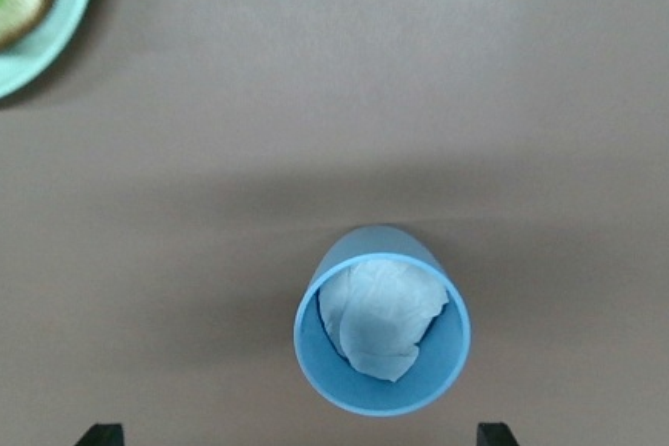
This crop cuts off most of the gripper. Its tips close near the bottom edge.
Tell me the sideways distance I'd have to cover to line up with the cup at 357,392. I need it in inches. Use signs: + is left.
-0.7

How much distance separates the camera from the cup at 357,392, in inches?
11.8

